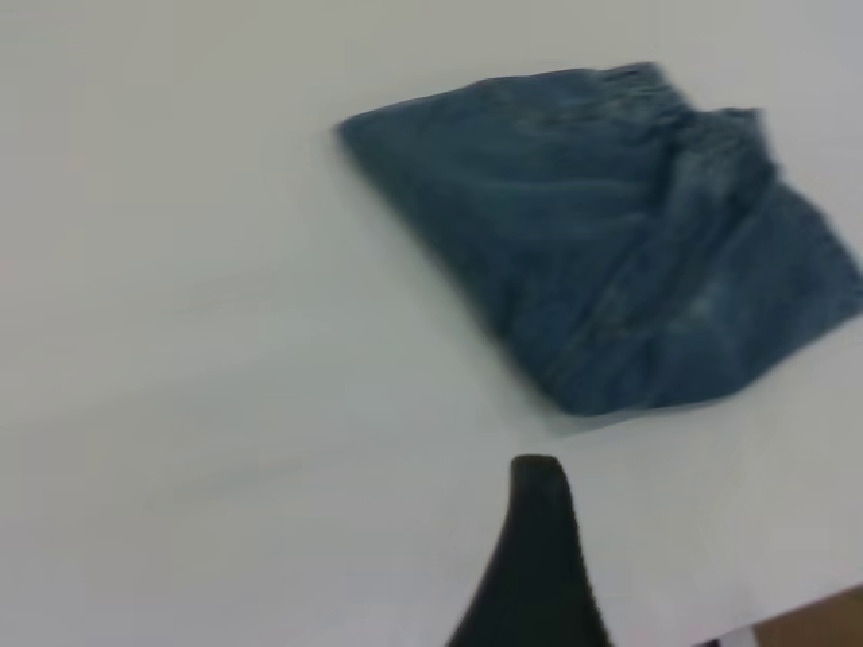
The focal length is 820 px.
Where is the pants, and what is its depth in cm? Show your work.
Position in the image: (607, 241)
Endpoints: (514, 77), (728, 394)
Size in pixels = sqrt((728 - 514)^2 + (394 - 77)^2) = 382 px
Actual size: about 27.0 cm
Depth = focal length * actual size / size in pixels = 820 * 27.0 / 382 = 58.0 cm
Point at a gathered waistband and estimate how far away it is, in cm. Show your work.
Position in the image: (701, 142)
Endpoints: (508, 78), (759, 127)
Size in pixels = sqrt((759 - 508)^2 + (127 - 78)^2) = 256 px
Actual size: about 18.9 cm
Depth = focal length * actual size / size in pixels = 820 * 18.9 / 256 = 60.5 cm
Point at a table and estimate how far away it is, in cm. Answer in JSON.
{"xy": [204, 337], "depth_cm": 49.3}
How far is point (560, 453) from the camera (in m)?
0.496
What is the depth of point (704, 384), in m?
0.530
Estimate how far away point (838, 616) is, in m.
0.484
